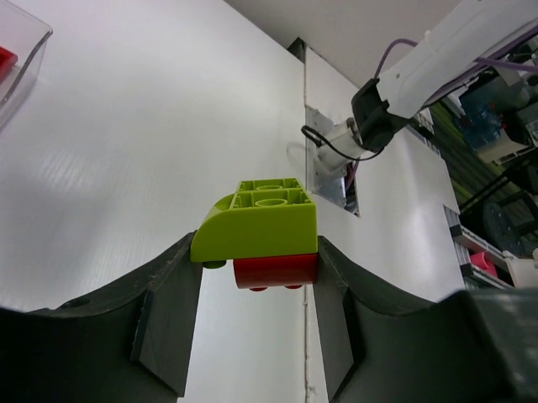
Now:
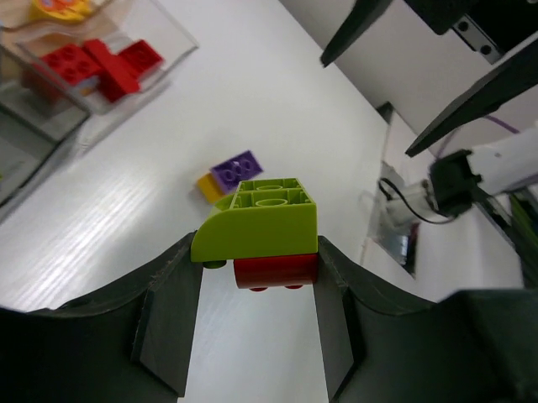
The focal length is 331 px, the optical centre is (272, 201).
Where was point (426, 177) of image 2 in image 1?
[351, 114]
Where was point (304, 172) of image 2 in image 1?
[226, 142]
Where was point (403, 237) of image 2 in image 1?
[340, 179]
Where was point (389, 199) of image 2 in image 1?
[319, 145]
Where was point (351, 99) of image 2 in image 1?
[259, 44]
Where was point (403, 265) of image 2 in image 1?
[346, 207]
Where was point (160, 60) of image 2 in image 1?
[9, 56]
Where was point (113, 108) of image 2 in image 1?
out of view
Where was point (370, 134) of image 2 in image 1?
[287, 79]
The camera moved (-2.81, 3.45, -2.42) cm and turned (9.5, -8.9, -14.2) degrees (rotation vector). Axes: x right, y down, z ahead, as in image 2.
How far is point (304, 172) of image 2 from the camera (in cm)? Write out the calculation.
In image 1: (226, 142)
Lens distortion: small
Corrected for the turn = (226, 142) rotated by (-9.5, 8.9, 14.2) degrees = (286, 194)
Shift in y = 194 - 172 = 22 px
Pixels from centre = 194 - 201 = -7 px
Depth = (focal length · move down - pixels from centre · move ahead) / shift = (331 · 3.45 - (-7) · (-2.42)) / 22 = (1141.95 - 16.94) / 22 = 1125.01 / 22 = 51.1 cm
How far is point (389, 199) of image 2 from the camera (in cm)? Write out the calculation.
In image 1: (319, 145)
Lens distortion: small
Corrected for the turn = (319, 145) rotated by (-9.5, 8.9, 14.2) degrees = (378, 219)
Shift in y = 219 - 199 = 20 px
Pixels from centre = 219 - 201 = 18 px
Depth = (focal length · move down - pixels from centre · move ahead) / shift = (331 · 3.45 - 18 · (-2.42)) / 20 = (1141.95 - (-43.56)) / 20 = 1185.51 / 20 = 59.3 cm
